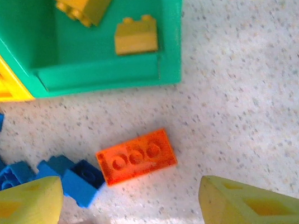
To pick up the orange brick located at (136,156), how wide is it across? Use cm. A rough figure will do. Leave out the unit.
3
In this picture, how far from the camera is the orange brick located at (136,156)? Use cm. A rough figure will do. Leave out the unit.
19
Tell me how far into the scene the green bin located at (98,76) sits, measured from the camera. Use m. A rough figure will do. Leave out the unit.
0.16
